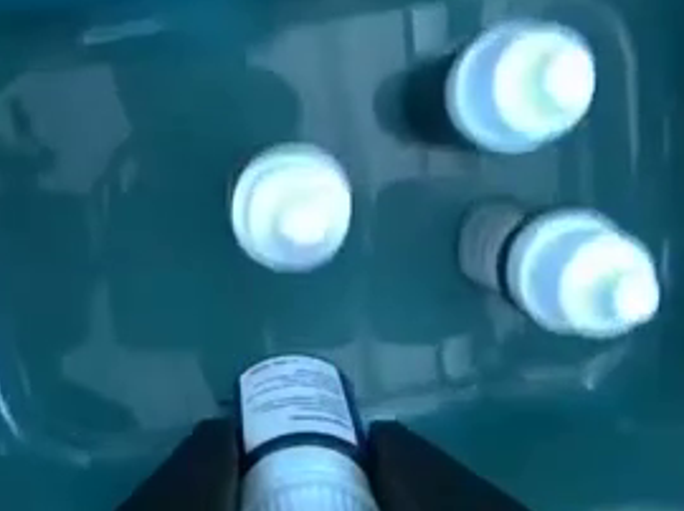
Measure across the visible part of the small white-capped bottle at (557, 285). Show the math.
Actual size ≈ 1.8 cm
Opposite edges: (554, 329), (564, 211)
Size in pixels = √((564 - 554)² + (329 - 211)²) = 118 px
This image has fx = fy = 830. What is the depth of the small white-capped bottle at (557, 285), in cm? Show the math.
Distance from the camera = focal length × actual size / size in pixels = 830 × 1.8 / 118 = 12.7 cm
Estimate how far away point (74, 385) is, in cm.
16.0
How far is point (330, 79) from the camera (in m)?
0.149
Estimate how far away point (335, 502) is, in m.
0.089
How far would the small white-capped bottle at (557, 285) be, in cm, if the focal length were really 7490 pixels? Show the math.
Distance from the camera = focal length × actual size / size in pixels = 7490 × 1.8 / 118 = 114.3 cm
